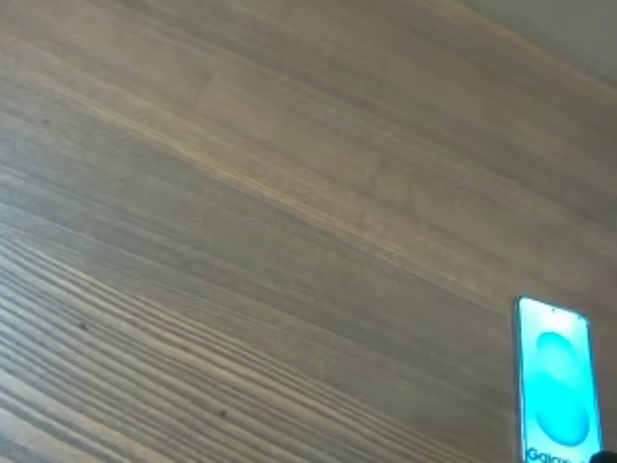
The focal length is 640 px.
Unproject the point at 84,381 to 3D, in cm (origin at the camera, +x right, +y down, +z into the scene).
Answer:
(-13.6, 9.1, 37.2)

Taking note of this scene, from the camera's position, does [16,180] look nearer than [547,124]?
Yes

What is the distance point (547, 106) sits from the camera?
696 mm

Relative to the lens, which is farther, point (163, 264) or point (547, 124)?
point (547, 124)

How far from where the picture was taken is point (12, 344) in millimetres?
367

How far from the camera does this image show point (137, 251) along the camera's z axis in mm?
429

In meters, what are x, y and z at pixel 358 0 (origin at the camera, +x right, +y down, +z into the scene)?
(0.050, -0.237, 0.668)

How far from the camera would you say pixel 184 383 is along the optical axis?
0.394m

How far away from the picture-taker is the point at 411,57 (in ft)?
2.139

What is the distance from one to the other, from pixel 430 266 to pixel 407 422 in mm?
136

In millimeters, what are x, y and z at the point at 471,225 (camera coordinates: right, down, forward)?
(141, -4, 562)

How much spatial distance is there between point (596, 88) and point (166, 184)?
0.534m

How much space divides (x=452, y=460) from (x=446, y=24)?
467mm

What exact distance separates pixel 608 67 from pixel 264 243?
20.51 inches

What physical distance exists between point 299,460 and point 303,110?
0.297 metres

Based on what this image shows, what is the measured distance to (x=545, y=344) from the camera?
514 mm

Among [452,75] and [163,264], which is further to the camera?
[452,75]

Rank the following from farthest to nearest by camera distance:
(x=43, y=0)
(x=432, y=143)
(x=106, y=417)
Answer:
(x=432, y=143) > (x=43, y=0) > (x=106, y=417)

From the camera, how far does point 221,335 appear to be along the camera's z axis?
16.60 inches

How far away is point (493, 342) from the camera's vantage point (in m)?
0.504

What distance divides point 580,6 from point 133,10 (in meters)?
0.484

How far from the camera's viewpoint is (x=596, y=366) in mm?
532

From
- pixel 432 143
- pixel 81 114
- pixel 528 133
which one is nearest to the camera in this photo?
pixel 81 114
